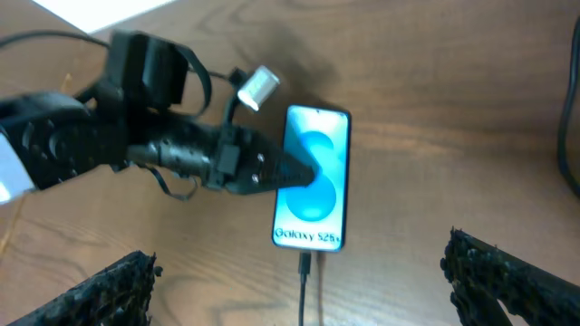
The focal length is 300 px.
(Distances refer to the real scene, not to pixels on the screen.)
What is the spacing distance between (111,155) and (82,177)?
0.484 metres

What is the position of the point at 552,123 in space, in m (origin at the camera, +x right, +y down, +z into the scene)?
(0.230, -0.033, 0.253)

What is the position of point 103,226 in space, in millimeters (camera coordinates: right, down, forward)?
(-342, 122, 544)

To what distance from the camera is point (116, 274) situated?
0.079m

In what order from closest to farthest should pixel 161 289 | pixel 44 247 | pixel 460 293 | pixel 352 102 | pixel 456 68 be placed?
pixel 460 293 → pixel 456 68 → pixel 352 102 → pixel 161 289 → pixel 44 247

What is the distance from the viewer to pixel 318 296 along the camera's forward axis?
0.312 meters

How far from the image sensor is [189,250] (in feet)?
1.382

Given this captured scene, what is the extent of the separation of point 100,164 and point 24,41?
2.604 ft

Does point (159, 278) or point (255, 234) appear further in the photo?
point (159, 278)

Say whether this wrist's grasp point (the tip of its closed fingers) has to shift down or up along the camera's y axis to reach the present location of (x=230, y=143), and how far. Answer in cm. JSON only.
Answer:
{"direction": "up", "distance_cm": 5.1}

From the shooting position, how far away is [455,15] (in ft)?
1.060

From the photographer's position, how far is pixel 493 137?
27.2 cm

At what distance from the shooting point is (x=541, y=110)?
260 millimetres

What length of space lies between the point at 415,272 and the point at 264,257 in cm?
17.1

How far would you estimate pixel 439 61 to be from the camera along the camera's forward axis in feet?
1.042

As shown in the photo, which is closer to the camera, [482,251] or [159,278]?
[482,251]

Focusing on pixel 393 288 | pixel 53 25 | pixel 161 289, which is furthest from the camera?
pixel 53 25

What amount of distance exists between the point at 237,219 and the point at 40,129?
238 millimetres

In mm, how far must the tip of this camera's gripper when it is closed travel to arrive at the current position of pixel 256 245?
284

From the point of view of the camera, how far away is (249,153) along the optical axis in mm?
287

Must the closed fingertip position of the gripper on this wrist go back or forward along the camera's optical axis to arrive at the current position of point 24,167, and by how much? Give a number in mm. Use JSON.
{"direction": "forward", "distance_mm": 113}

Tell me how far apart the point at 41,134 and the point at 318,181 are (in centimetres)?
24.5

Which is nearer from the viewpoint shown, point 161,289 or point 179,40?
point 161,289

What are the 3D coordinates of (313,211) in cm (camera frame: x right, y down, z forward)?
(2.8, 5.4, 32.0)

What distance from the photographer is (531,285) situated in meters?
0.062

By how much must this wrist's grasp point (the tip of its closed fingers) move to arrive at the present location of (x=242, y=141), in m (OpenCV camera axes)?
(-0.042, -0.054, 0.186)

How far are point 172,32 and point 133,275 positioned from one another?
64.4cm
